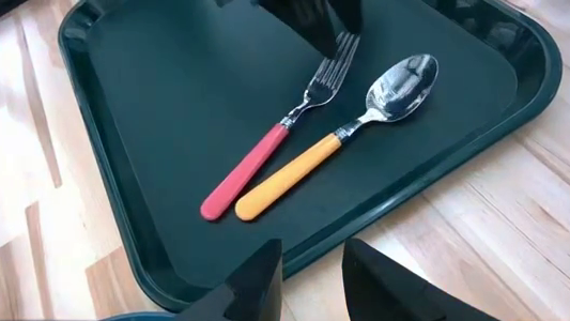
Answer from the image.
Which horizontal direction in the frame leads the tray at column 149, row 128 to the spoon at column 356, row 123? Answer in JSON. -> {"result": "right"}
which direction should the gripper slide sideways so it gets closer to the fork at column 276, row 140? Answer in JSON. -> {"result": "left"}
